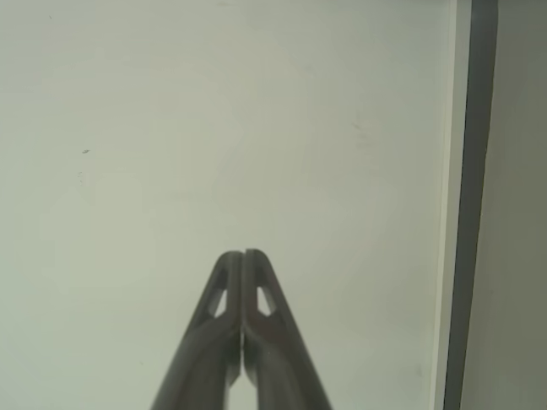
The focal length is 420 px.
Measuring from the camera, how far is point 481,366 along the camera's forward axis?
30.74 inches

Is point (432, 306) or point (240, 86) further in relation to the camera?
point (432, 306)

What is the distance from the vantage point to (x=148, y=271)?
612mm

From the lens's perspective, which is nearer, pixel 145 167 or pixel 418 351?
pixel 145 167

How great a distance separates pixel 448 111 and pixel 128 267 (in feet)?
1.701

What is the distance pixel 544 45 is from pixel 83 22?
57.5 cm

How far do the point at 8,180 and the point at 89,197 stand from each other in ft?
0.341

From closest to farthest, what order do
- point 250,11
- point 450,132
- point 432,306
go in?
point 250,11 → point 450,132 → point 432,306

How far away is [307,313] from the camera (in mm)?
692

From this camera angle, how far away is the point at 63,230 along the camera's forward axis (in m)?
0.566

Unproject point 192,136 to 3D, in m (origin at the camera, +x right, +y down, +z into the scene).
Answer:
(-0.108, -0.092, 0.552)

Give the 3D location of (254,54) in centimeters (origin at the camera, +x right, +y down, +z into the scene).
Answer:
(-2.4, -19.0, 53.0)

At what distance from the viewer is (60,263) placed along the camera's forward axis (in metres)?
0.582

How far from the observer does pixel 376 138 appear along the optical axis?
23.80 inches

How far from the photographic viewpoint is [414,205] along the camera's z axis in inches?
25.97

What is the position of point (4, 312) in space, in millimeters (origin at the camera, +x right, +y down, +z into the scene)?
(-397, 159, 590)

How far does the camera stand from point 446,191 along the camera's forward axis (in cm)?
66.4

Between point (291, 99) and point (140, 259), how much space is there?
1.030 feet

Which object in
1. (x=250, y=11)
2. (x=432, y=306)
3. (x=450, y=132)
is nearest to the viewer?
(x=250, y=11)

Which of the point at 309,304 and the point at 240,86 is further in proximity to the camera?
the point at 309,304

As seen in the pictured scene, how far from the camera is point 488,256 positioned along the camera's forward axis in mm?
715

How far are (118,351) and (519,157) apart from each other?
2.240 ft

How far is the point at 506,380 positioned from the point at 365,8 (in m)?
0.655
